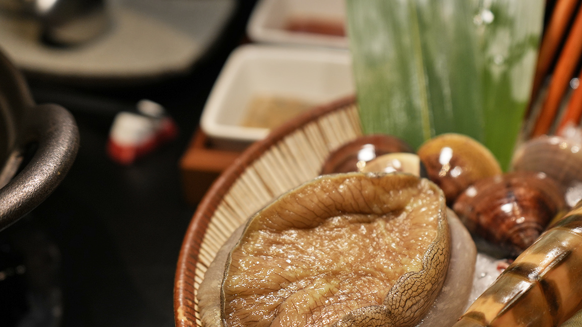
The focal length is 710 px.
The actual distance between the small bowl near column 272, row 84 and the red and white object near column 140, row 132 is close to 3.1 in.
